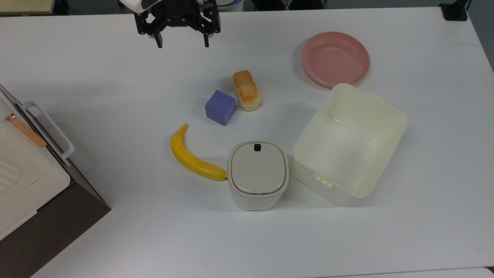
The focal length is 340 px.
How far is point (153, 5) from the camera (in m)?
0.56
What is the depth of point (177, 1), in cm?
54.0
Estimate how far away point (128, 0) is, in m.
0.48
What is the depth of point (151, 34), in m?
0.65
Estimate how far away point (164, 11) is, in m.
0.56
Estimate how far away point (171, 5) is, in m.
0.55
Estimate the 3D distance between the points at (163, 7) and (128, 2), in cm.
7.6
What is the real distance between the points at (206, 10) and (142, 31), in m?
0.13
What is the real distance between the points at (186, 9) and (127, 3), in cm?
10.7
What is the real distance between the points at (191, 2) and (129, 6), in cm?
11.5
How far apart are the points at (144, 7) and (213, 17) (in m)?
0.14
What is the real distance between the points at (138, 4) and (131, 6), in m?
0.01
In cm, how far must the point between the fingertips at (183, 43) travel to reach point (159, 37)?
4.9
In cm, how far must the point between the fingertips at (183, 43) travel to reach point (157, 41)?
5.2
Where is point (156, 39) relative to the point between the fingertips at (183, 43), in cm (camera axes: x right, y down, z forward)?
-4.6, 0.2, -2.8
